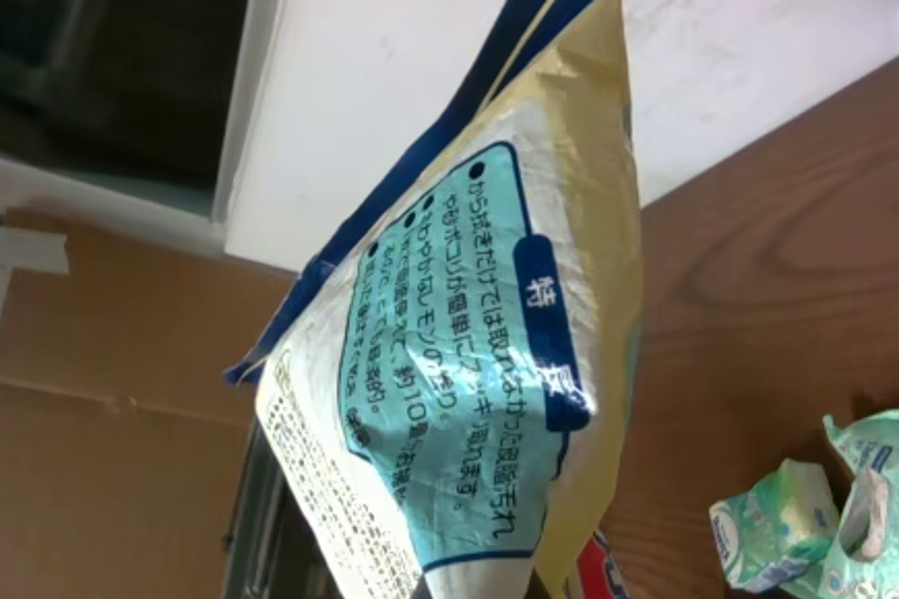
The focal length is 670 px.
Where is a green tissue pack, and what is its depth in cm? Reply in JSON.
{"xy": [771, 525], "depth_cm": 37.7}
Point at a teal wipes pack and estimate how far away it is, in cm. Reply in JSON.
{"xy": [887, 579], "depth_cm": 31.3}
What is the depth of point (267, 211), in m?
0.748
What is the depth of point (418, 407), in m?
0.097
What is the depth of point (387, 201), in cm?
13.8
